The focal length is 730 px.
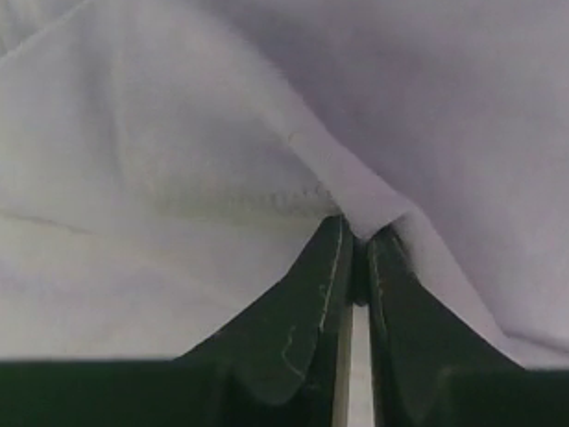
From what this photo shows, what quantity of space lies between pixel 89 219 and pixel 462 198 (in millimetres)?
112

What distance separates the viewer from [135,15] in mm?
207

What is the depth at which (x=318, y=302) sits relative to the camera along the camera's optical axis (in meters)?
0.100

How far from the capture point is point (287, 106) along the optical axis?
7.81 inches

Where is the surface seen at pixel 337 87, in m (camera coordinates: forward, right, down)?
(0.205, 0.015, -0.036)

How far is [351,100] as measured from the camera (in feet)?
0.674

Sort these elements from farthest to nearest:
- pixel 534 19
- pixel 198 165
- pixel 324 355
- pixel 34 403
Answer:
pixel 198 165 → pixel 534 19 → pixel 324 355 → pixel 34 403

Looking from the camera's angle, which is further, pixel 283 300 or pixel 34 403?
pixel 283 300

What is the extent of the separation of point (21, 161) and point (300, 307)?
15.4cm

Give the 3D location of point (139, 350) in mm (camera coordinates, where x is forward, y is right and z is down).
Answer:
(240, -45, 43)

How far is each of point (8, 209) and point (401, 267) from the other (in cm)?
16.0

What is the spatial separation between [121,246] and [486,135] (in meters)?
0.114

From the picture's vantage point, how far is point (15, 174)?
229 mm

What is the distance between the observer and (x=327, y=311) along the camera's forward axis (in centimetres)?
9.8

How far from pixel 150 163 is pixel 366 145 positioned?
2.44 inches

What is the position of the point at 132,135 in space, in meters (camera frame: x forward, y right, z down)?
(0.212, -0.043, -0.023)

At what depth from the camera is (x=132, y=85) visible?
0.210 meters

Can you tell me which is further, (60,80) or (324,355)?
(60,80)

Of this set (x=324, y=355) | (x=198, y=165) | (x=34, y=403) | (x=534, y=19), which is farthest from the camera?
(x=198, y=165)

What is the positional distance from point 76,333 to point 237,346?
17.1 centimetres

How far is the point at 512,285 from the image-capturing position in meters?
0.214

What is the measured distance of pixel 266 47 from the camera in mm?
206

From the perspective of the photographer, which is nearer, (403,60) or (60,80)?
(403,60)
